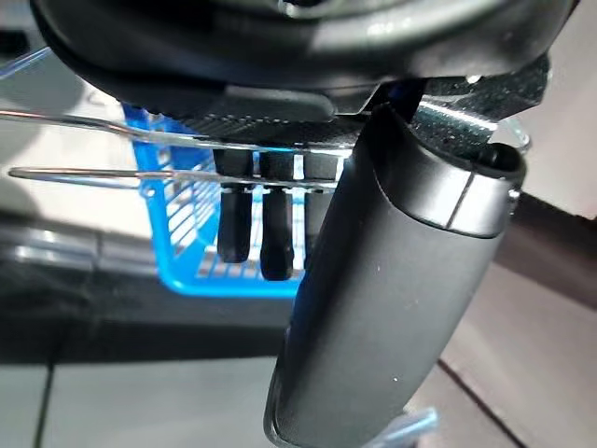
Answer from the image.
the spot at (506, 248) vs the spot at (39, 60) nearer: The spot at (39, 60).
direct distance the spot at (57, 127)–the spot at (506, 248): 1.209 m.
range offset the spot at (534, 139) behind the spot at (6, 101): 0.267 m.
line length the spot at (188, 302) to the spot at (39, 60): 0.530 m.
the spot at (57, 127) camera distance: 0.543 m.
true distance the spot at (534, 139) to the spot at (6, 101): 1.102 m.
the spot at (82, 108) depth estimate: 0.544 m.
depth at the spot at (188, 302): 0.708 m.
